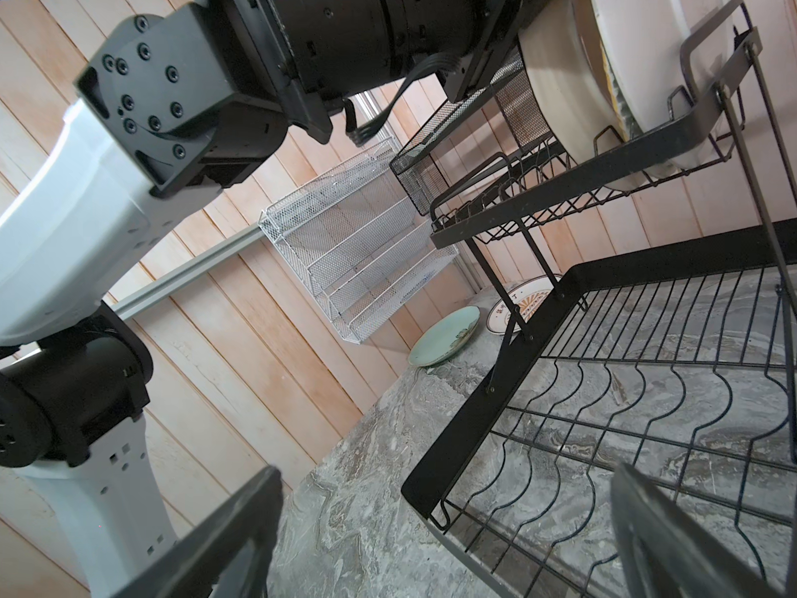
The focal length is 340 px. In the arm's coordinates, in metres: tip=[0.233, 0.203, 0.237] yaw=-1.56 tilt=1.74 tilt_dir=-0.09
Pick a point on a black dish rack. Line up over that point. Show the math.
Black dish rack: at (656, 388)
Going straight down, the gripper lands: below the image
Gap right in the image ≈ 0.131 m
Gap up in the image ≈ 0.239 m
Image right, in the arm's axes = (cos(yaw), sin(yaw)) = (cos(-1.56), sin(-1.56)) = (0.011, -1.000)
Image up, in the arm's axes = (-sin(yaw), cos(yaw)) = (1.000, 0.011)
Move = gap right × image right + gap up × image up = 0.131 × (0.011, -1.000) + 0.239 × (1.000, 0.011) = (0.240, -0.128) m
Target = tip + move = (0.233, 0.203) + (0.240, -0.128) = (0.473, 0.075) m
Length of the move = √(0.240² + (-0.128)²) = 0.272 m
Lined up already (within 0.02 m)? 0.272 ≥ 0.02, so no
